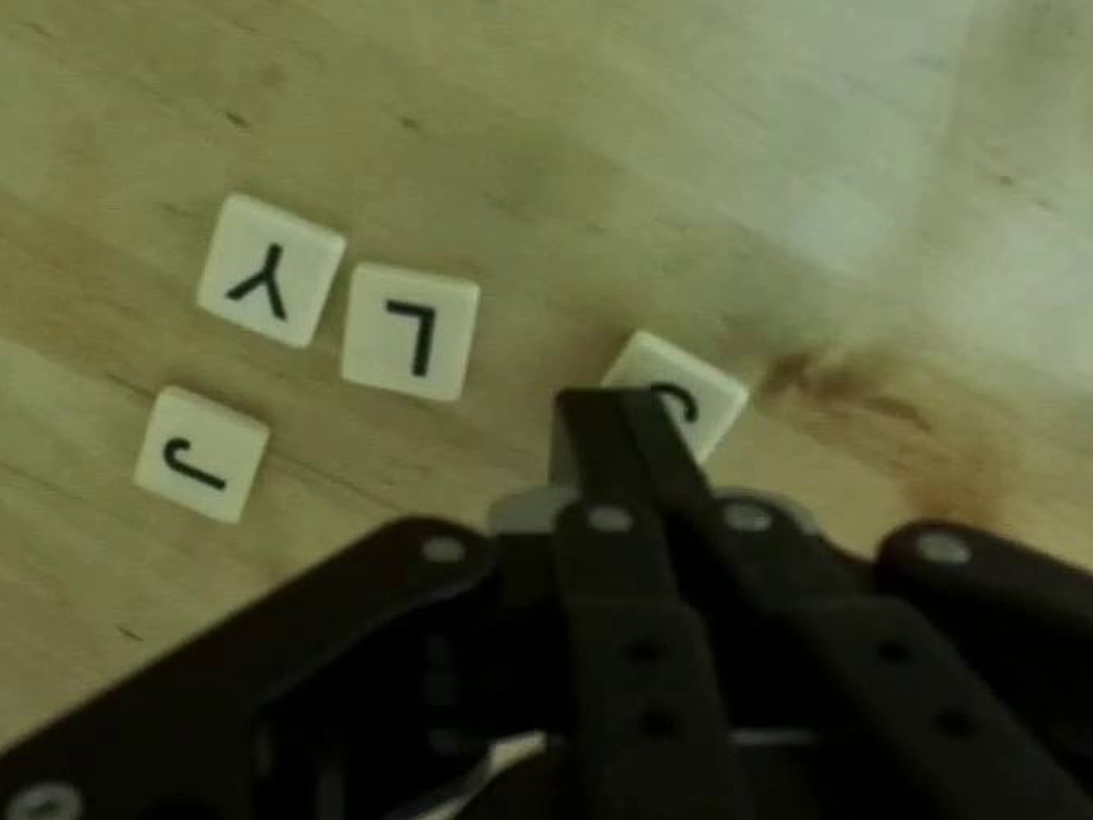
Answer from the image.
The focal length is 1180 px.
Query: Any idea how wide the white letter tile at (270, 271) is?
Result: 1.9 cm
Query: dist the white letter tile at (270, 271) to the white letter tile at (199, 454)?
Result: 3.4 cm
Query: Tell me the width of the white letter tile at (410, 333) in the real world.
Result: 1.9 cm
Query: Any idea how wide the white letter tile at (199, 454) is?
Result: 1.8 cm
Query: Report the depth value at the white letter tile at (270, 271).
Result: 17.6 cm
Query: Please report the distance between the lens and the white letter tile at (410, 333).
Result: 17.6 cm
